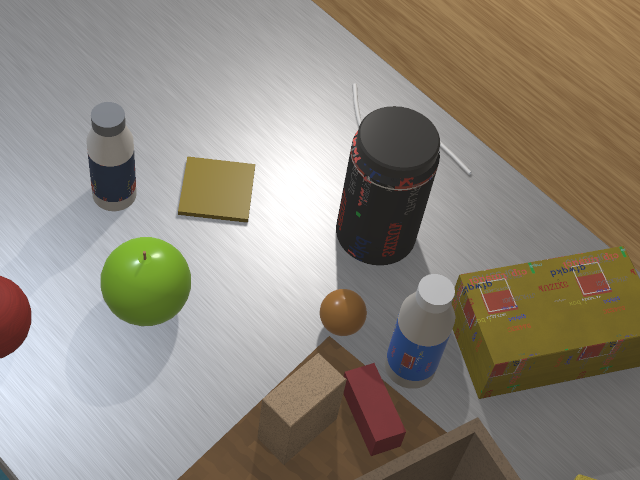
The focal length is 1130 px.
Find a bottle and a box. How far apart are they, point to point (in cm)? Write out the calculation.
Bottle: at (421, 333), depth ≈ 93.2 cm
Box: at (548, 321), depth ≈ 98.6 cm
Gap across the image ≈ 11.6 cm
Depth gap = 98.6 − 93.2 = 5.4 cm
Straight-line distance = √(gap across the image² + depth gap²) = √(11.6² + 5.4²) = 12.8 cm
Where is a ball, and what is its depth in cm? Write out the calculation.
Position in the image: (343, 312)
Opposite edges: (319, 312), (366, 312)
Size in the image = 366 − 319 = 47 px
Actual size ≈ 4.2 cm
Depth = focal length × actual size ÷ size in the image = 1130 × 4.2 ÷ 47 = 101.0 cm
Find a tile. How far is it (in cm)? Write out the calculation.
Position in the image: (217, 189)
Opposite edges: (182, 185), (251, 193)
Size in the image = √((251 − 182)² + (193 − 185)²) = 69 px
Actual size ≈ 6.8 cm
Depth = focal length × actual size ÷ size in the image = 1130 × 6.8 ÷ 69 = 111.4 cm
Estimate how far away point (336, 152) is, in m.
1.16
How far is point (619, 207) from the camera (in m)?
1.27
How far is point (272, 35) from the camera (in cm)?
124.0
